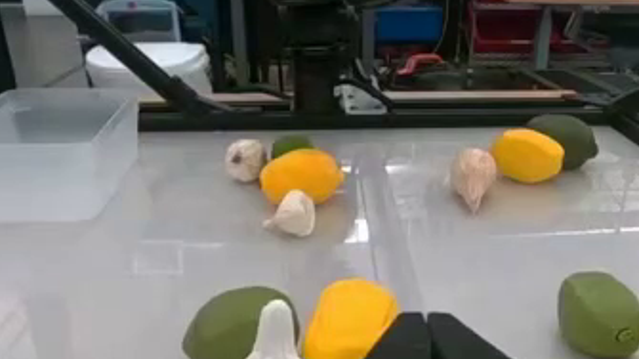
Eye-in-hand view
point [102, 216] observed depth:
20.7 in
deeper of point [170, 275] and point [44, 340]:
point [170, 275]
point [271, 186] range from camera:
20.4 in
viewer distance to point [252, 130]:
29.3 in
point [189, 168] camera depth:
24.7 in
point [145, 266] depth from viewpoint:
17.5 in
